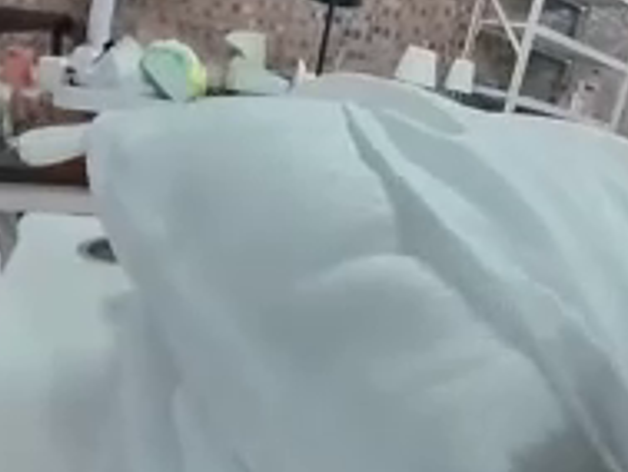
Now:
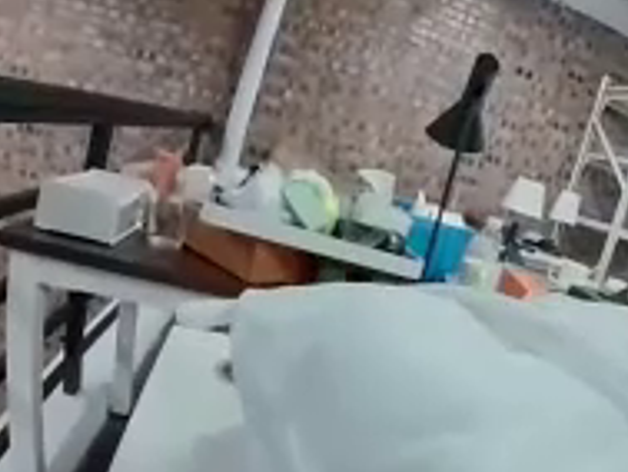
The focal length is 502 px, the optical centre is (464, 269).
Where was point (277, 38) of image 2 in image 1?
out of view
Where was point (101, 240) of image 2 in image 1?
out of view
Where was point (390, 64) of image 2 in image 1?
out of view
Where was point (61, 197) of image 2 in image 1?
out of view
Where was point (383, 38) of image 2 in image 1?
out of view
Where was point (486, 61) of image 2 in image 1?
out of view
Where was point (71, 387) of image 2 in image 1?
out of view
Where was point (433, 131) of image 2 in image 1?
out of view
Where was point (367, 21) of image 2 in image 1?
out of view
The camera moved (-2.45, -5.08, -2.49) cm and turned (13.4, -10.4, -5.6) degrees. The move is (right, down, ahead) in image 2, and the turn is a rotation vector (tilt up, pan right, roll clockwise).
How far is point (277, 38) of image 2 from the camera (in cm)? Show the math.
In image 1: out of view, so can't triangulate
Estimated depth ≈ 260.0 cm
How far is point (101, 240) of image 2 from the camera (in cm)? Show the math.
In image 1: out of view, so can't triangulate
Estimated depth ≈ 72.7 cm
